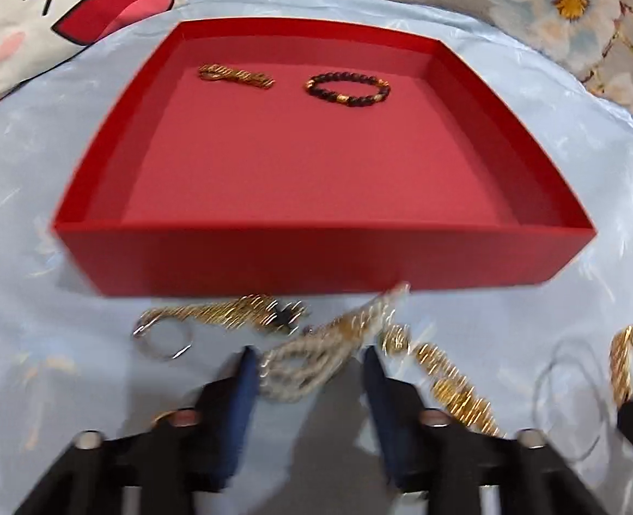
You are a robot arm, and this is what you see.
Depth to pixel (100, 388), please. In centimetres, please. 10.8 cm
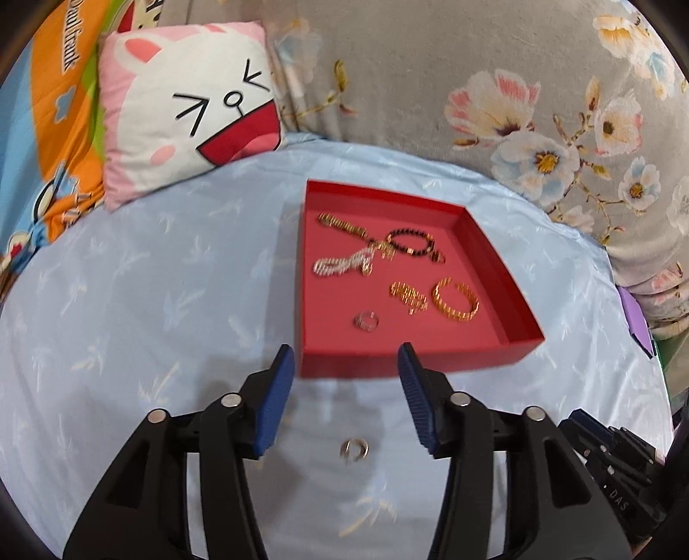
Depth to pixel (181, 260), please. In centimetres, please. 25.1 cm
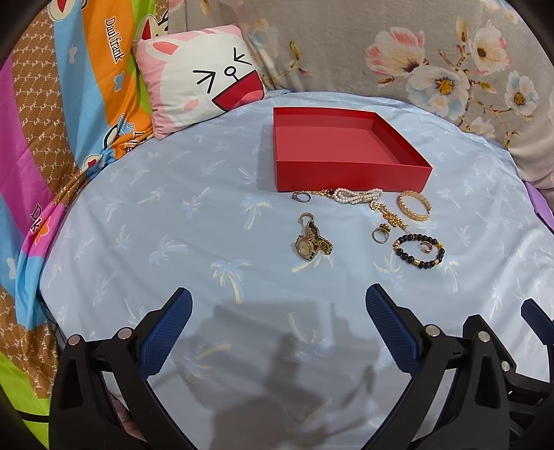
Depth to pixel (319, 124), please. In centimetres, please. 44.2 cm
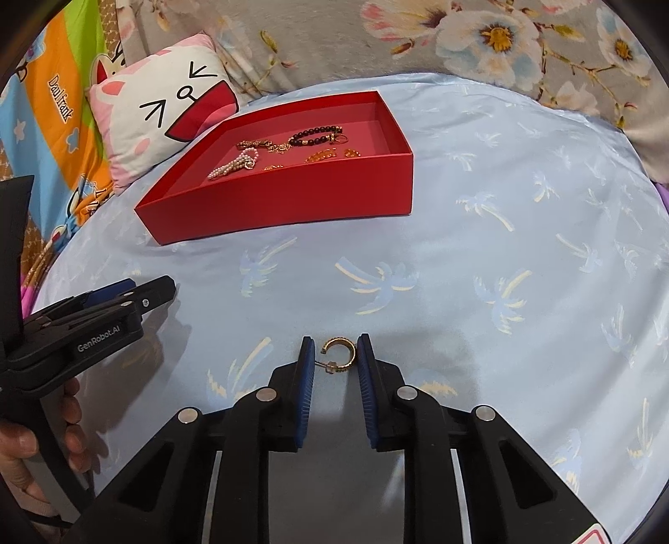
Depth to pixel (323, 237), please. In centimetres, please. 18.4 cm
